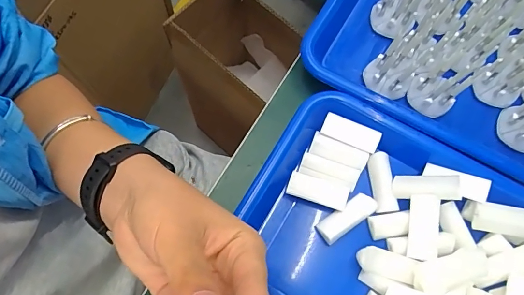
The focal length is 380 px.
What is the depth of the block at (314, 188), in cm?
29.7
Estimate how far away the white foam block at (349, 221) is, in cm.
29.0
